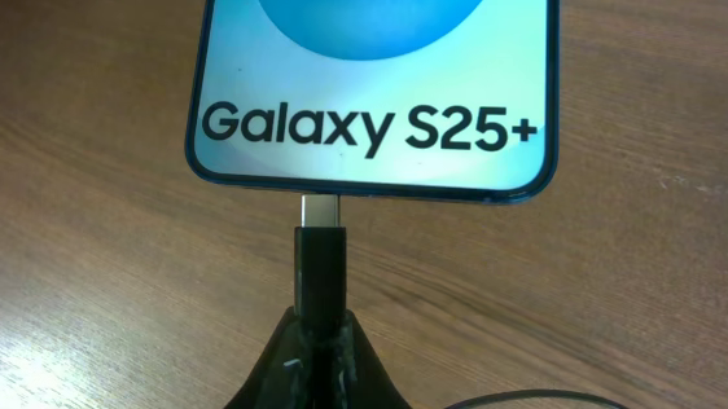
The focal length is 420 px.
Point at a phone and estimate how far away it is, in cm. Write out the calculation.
Position in the image: (376, 83)
Edge pixels: (196, 69), (557, 73)
Apparent size = sqrt((557 - 196)^2 + (73 - 69)^2) = 361 px
Physical size: about 7.7 cm
Depth = focal length * physical size / apparent size = 420 * 7.7 / 361 = 9.0 cm
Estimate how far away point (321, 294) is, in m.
0.087
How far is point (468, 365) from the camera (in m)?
0.300
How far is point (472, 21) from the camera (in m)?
0.086
